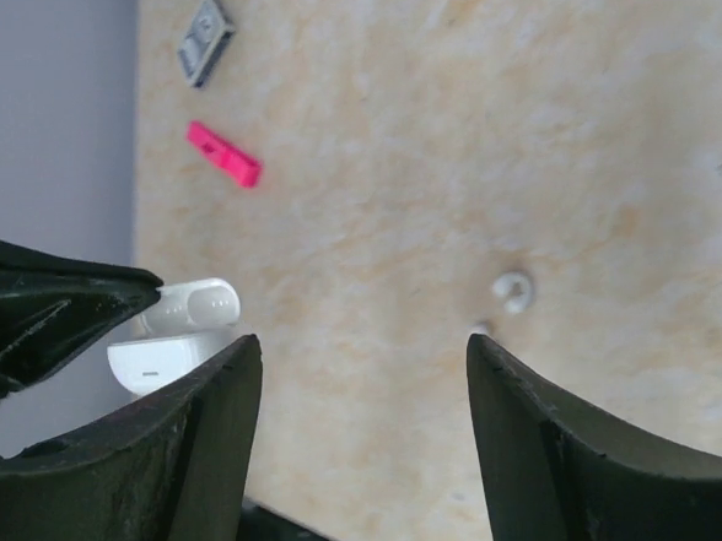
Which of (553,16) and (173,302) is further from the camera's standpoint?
(553,16)

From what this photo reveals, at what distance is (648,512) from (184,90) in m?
0.731

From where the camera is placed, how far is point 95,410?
0.804 meters

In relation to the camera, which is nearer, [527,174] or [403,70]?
[527,174]

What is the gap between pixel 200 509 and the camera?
0.311 feet

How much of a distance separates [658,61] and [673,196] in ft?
0.264

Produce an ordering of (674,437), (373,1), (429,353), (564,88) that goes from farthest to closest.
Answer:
(373,1), (429,353), (564,88), (674,437)

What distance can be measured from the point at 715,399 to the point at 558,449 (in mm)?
267

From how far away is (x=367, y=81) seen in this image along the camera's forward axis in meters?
0.464

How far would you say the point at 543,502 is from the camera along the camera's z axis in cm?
8.2

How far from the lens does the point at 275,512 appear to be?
54.6 cm

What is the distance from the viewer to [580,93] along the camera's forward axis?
0.335m

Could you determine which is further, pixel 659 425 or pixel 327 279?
pixel 327 279

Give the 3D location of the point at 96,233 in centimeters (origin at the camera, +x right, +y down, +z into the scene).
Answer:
(-39.1, -5.5, 79.5)

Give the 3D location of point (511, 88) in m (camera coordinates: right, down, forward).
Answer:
(0.106, -0.128, 0.369)

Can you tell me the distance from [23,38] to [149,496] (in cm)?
85.3

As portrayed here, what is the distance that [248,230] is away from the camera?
0.584 meters

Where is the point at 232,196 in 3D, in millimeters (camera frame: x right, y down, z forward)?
(-145, -84, 607)

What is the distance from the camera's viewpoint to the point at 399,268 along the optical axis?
1.434ft

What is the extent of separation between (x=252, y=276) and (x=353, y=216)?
0.527 ft

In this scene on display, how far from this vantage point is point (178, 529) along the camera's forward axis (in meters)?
0.084

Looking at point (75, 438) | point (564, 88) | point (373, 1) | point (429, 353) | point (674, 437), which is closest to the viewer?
point (75, 438)

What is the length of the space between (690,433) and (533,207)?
16.5cm
